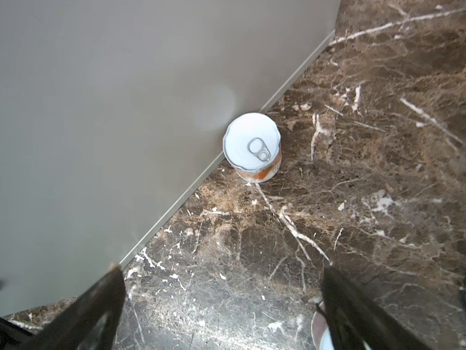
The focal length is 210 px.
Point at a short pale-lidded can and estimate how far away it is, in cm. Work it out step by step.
Location: (252, 136)
Endpoints: (223, 148), (280, 146)
Span in pixels = sqrt((280 - 223)**2 + (148 - 146)**2) = 57 px
Physical span ~ 7.3 cm
Depth = focal length * physical span / span in pixels = 210 * 7.3 / 57 = 26.9 cm
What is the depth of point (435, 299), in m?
0.22
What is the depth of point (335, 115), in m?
0.31
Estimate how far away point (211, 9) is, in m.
0.17
